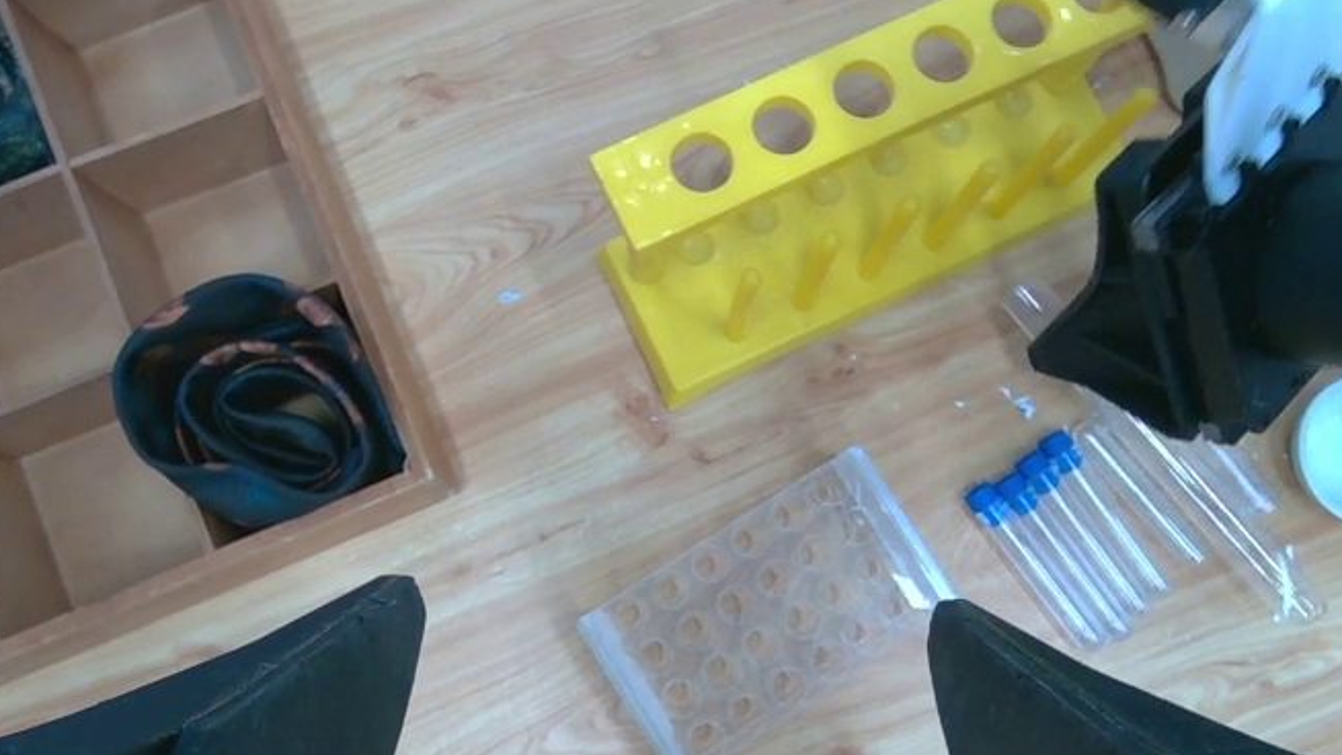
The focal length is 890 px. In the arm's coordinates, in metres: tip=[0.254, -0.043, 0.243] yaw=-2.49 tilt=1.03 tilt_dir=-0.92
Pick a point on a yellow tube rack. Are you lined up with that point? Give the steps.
Yellow tube rack: at (944, 163)
Going straight down, the gripper lands at: (674, 618)
Offset right in the image ≈ 0.116 m
Offset up in the image ≈ 0.200 m
Image right, in the arm's axes = (cos(yaw), sin(yaw)) = (cos(-2.49), sin(-2.49)) = (-0.795, -0.606)
Image up, in the arm's axes = (-sin(yaw), cos(yaw)) = (0.606, -0.795)
Move = offset right × image right + offset up × image up = 0.116 × (-0.795, -0.606) + 0.200 × (0.606, -0.795) = (0.029, -0.229) m
New position = tip + move = (0.254, -0.043) + (0.029, -0.229) = (0.283, -0.272) m
Length of the move = √(0.029² + (-0.229)²) = 0.231 m
Lined up (within 0.02 m)? 0.231 ≥ 0.02, so no
